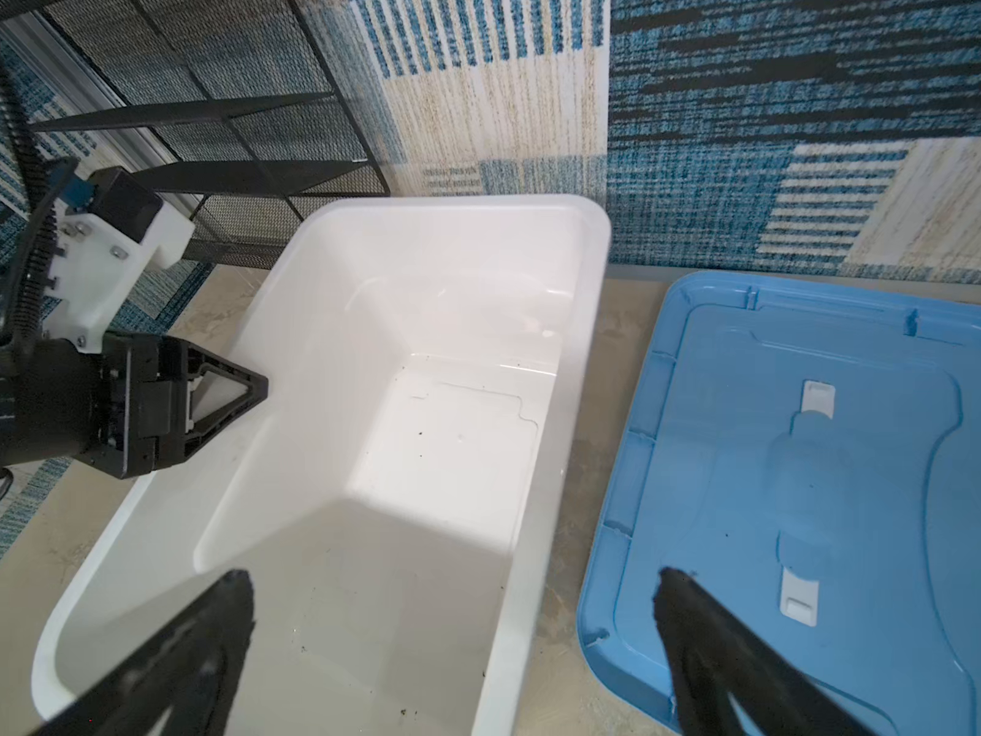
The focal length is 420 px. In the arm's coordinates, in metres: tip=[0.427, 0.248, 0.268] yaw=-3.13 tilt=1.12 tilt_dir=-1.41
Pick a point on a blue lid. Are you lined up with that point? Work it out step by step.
Blue lid: pixel (828, 446)
Going straight down, the gripper lands at: (506, 631)
Offset right in the image ≈ 0.215 m
Offset up in the image ≈ 0.115 m
Image right, in the arm's axes = (cos(yaw), sin(yaw)) = (cos(-3.13), sin(-3.13)) = (-1.000, -0.012)
Image up, in the arm's axes = (-sin(yaw), cos(yaw)) = (0.012, -1.000)
Move = offset right × image right + offset up × image up = 0.215 × (-1.000, -0.012) + 0.115 × (0.012, -1.000) = (-0.214, -0.118) m
New position = tip + move = (0.427, 0.248) + (-0.214, -0.118) = (0.213, 0.130) m
Length of the move = √((-0.214)² + (-0.118)²) = 0.244 m
Lined up (within 0.02 m)? 0.244 ≥ 0.02, so no
